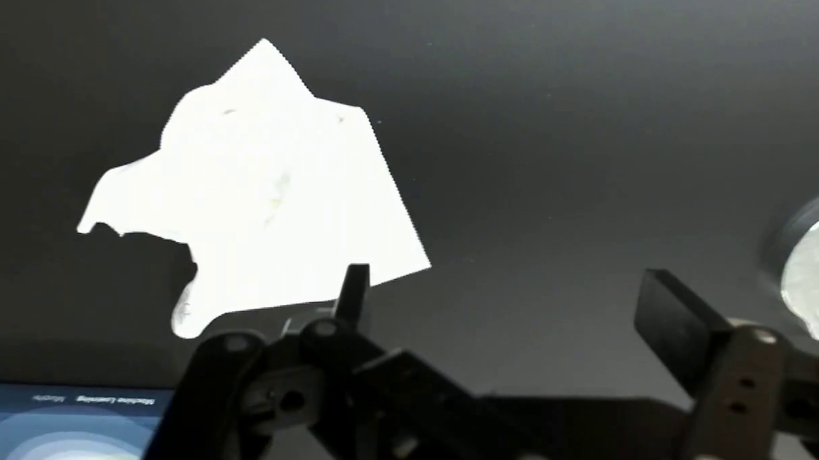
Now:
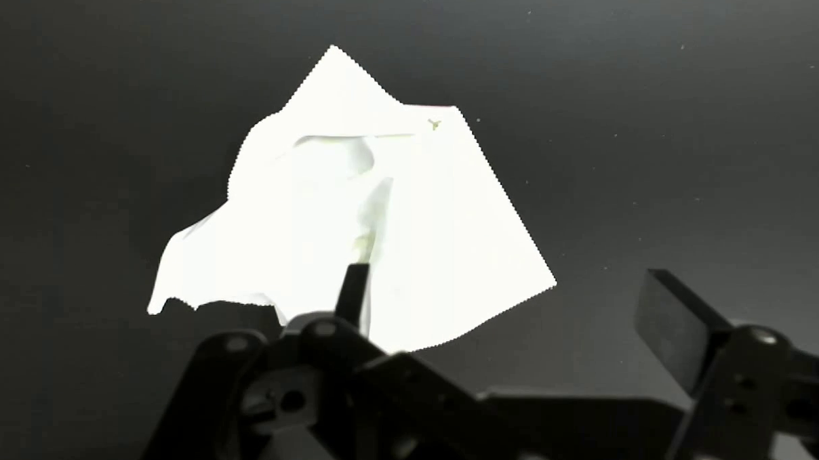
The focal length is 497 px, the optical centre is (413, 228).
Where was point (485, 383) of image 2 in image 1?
hidden
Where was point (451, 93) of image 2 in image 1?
[358, 94]
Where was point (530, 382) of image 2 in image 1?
[399, 343]
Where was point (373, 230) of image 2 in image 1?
[281, 195]
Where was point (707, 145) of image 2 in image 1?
[560, 175]
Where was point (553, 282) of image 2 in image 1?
[428, 265]
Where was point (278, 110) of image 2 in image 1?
[209, 83]
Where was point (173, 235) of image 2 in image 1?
[108, 170]
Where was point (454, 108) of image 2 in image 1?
[359, 108]
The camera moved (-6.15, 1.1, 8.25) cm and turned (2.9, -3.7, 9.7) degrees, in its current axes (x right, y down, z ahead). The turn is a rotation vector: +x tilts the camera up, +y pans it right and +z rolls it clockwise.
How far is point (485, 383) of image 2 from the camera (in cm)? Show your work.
Match in image 1: hidden, so can't triangulate
Depth ≈ 43.8 cm
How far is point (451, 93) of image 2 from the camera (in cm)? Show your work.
Match in image 1: (358, 94)
Lens distortion: small
With the camera's turn undone = (358, 94) rotated by (-2.9, 3.7, -9.7) degrees = (371, 130)
Disparity in x = 371 - 451 = -80 px
Pixels from centre = 371 - 413 = -42 px
Depth = (focal length × move right - pixels from centre × move ahead) / disparity = (497 × (-6.15) - (-42) × 8.25) / (-80) = (-3056.55 - (-346.5)) / (-80) = -2710.05 / (-80) = 33.9 cm
